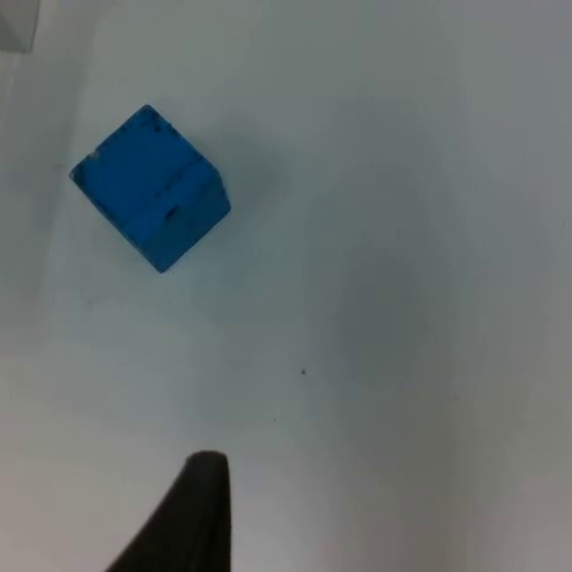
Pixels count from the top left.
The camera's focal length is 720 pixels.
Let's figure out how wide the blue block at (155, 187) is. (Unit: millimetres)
64 millimetres
